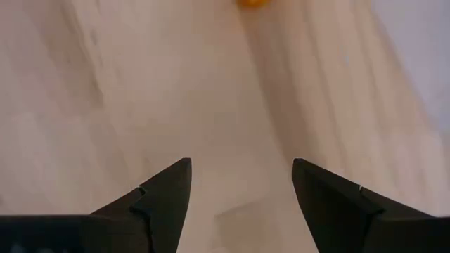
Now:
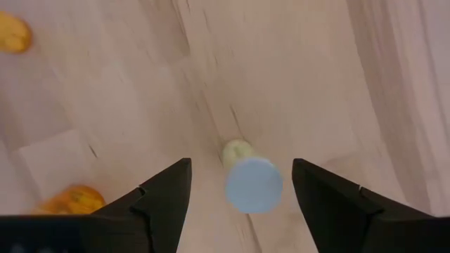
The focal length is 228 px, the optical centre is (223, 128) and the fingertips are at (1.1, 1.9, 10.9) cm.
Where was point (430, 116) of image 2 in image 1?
[332, 162]
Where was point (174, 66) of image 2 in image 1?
[86, 117]
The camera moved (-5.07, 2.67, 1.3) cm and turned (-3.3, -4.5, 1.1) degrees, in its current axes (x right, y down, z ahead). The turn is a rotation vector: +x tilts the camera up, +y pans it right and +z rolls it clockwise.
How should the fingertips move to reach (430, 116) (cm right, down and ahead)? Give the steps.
Match in image 1: (332, 162)
Lens distortion: small
Without the rotation = (332, 162) rotated by (3.3, 4.5, -1.1) degrees = (355, 147)
Disparity in x = 355 − 430 = -75 px
Pixels from centre = 355 − 223 = 132 px
Depth = (focal length × move right − pixels from centre × move ahead) ÷ disparity = (228 × (-5.07) − 132 × 1.3) ÷ (-75) = (-1155.96 − 171.6) ÷ (-75) = -1327.56 ÷ (-75) = 17.7 cm
Right of the camera ≈ 16.3 cm
Down from the camera ≈ -1.0 cm
From the fingertips = (right, down, depth) − fingertips = (16.3, -1.0, 17.7) − (1.1, 1.9, 10.9) = (15.2, -2.9, 6.8) cm
Would closing now pinch that exact spot? no
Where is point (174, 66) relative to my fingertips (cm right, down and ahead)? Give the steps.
Match in image 1: (86, 117)
Lens distortion: small
Without the rotation = (86, 117) rotated by (3.3, 4.5, -1.1) degrees = (109, 107)
Disparity in x = 109 − 174 = -65 px
Pixels from centre = 109 − 223 = -114 px
Depth = (focal length × move right − pixels from centre × move ahead) ÷ disparity = (228 × (-5.07) − (-114) × 1.3) ÷ (-65) = (-1155.96 − (-148.2)) ÷ (-65) = -1007.76 ÷ (-65) = 15.5 cm
Right of the camera = (x − centre x) × depth ÷ focal length = (174 − 223) × 15.5 ÷ 228 = -3.3 cm
Down from the camera = (y − centre y) × depth ÷ focal length = (66 − 128) × 15.5 ÷ 228 = -4.2 cm
From the fingertips = (right, down, depth) − fingertips = (-3.3, -4.2, 15.5) − (1.1, 1.9, 10.9) = (-4.4, -6.1, 4.6) cm
Would closing now pinch that exact spot? no
